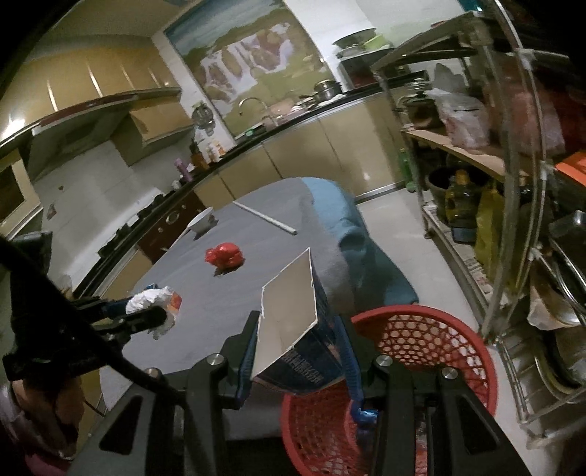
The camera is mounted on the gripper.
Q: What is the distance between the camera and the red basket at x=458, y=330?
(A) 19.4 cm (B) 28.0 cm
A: A
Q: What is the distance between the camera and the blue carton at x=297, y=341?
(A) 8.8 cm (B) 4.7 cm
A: A
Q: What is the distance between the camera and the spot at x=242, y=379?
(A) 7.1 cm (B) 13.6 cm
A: A
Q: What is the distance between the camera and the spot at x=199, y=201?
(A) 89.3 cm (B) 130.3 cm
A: B
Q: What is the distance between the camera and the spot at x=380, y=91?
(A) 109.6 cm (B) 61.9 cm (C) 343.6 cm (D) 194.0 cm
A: A
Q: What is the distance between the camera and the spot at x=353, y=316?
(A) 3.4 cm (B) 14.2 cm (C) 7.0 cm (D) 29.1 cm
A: D
